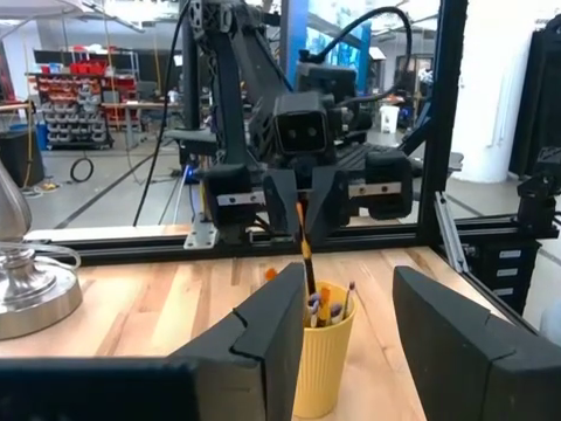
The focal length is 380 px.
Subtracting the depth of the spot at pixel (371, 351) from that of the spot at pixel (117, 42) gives four hundred fifty-nine centimetres.
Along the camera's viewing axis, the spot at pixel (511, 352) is six centimetres out.
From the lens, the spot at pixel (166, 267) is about sixty-four centimetres away.
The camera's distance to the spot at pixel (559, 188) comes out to sixty-six centimetres.
